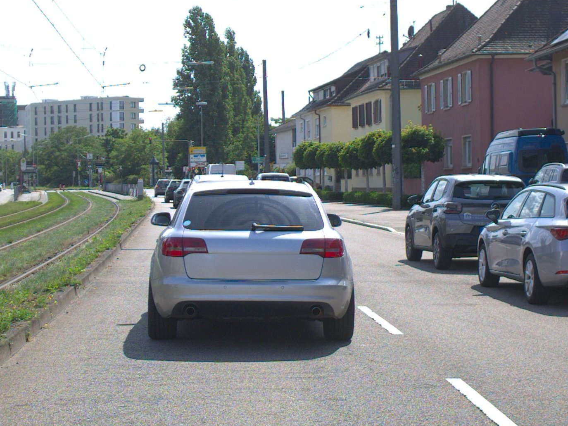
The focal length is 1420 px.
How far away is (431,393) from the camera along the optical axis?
1005 centimetres

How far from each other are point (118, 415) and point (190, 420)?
46cm

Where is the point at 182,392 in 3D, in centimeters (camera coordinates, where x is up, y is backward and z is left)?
(-126, -999, 72)

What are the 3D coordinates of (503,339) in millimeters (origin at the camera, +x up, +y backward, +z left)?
(-1198, -13539, -2085)

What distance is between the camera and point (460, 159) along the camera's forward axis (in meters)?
69.4

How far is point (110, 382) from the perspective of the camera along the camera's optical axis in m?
10.4

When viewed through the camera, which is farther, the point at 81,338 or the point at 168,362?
the point at 81,338

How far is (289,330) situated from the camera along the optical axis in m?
12.0

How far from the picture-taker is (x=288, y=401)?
31.5 ft

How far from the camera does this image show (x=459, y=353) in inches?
486

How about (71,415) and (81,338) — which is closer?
(71,415)

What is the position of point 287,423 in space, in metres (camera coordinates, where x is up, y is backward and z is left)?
(-1.29, -8.79, -0.02)

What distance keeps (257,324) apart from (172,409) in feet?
8.31

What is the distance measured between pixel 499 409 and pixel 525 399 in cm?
57

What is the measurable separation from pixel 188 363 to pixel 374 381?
1.77 metres

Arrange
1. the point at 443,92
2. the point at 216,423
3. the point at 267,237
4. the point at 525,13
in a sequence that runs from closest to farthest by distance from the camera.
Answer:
1. the point at 216,423
2. the point at 267,237
3. the point at 525,13
4. the point at 443,92

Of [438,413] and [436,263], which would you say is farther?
[436,263]

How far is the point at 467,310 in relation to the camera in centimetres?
1655

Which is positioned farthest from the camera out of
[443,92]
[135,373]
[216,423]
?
[443,92]

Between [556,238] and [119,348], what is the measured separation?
6372mm

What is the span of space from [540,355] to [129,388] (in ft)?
13.1

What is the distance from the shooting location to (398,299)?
58.3ft

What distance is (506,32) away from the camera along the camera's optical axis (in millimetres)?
63315
